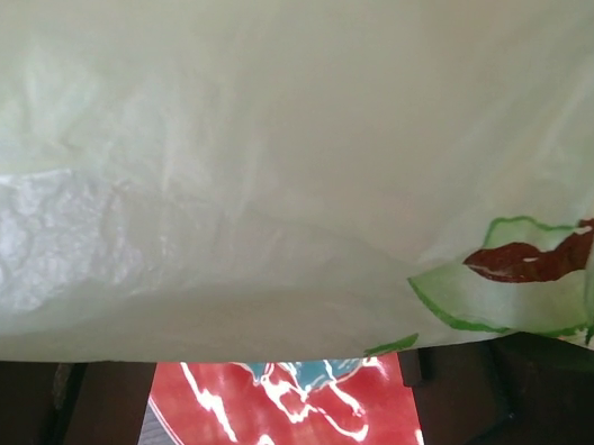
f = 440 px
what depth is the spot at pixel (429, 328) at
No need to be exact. approx. 0.07 meters
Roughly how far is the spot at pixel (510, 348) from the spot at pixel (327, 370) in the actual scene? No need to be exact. approx. 0.13 meters
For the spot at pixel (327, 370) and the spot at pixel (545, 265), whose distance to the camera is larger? the spot at pixel (327, 370)
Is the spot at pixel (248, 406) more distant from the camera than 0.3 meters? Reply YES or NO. NO
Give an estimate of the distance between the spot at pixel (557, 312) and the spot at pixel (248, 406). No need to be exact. approx. 0.17 meters
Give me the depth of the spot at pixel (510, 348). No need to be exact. approx. 0.08 meters
